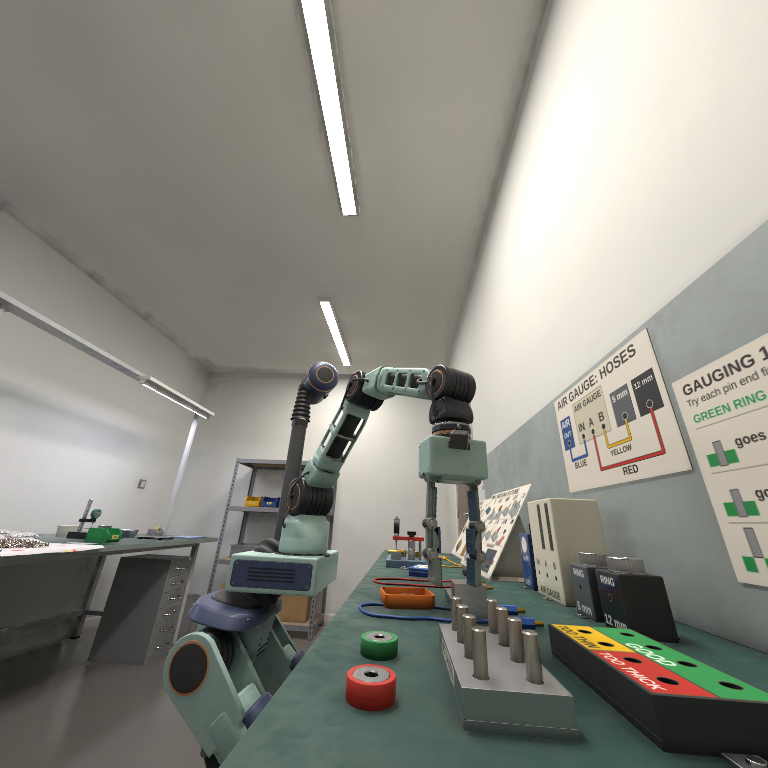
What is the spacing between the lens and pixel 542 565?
28.84 inches

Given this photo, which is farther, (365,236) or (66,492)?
(66,492)

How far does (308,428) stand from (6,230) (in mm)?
2857

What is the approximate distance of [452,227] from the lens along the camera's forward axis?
6.830 feet

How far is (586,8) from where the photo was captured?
0.913m

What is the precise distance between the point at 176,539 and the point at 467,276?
115.85 inches

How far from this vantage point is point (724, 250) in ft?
1.649

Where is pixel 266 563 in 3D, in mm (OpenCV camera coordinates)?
(-286, 438, 789)

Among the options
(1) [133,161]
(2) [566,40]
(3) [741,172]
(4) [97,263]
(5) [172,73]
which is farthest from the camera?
(4) [97,263]

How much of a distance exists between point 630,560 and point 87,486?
3.641 metres

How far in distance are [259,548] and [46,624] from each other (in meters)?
2.857

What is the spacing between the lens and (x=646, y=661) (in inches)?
11.35

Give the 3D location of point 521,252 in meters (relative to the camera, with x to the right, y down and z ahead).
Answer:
(0.597, -0.571, 1.404)

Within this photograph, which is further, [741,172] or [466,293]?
[466,293]

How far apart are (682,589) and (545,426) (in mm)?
578

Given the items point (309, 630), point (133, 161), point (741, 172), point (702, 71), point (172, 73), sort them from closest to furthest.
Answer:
point (741, 172) < point (702, 71) < point (172, 73) < point (133, 161) < point (309, 630)

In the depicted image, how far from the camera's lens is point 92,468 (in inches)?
107.56

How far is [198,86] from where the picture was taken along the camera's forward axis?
4.771 ft

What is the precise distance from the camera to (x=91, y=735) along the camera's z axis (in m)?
1.460

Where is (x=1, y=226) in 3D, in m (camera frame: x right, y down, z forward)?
(-2.476, -1.020, 2.094)

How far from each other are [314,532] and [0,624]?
9.511ft

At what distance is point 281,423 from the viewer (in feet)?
13.112
